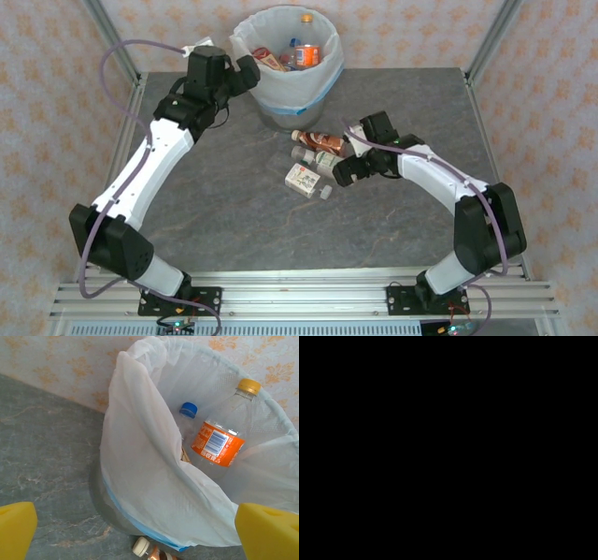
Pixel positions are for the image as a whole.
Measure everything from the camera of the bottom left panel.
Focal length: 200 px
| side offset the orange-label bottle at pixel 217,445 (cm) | 12.2 right |
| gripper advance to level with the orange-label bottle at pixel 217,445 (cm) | 19.8 |
